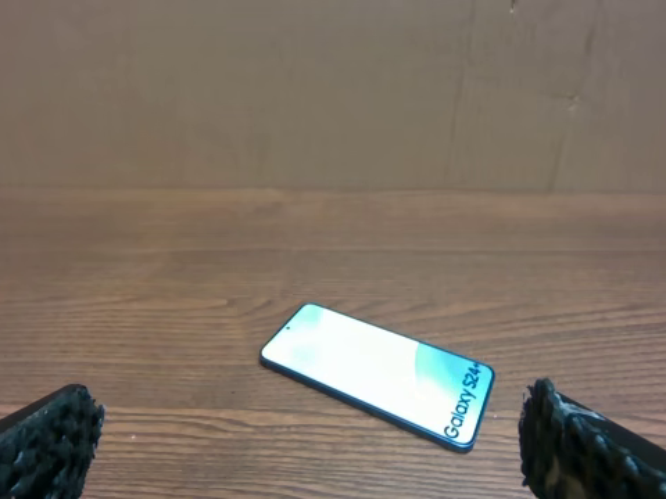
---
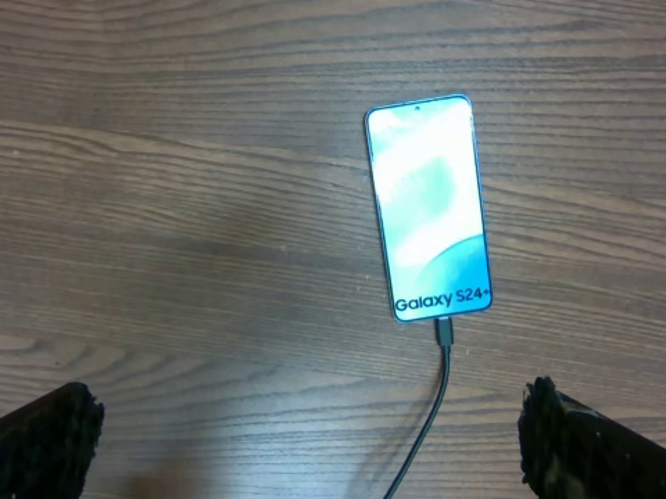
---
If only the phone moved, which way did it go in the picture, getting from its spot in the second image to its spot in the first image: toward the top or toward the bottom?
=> Toward the bottom
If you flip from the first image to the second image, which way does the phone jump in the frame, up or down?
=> Up
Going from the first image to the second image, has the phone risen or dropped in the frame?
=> Risen
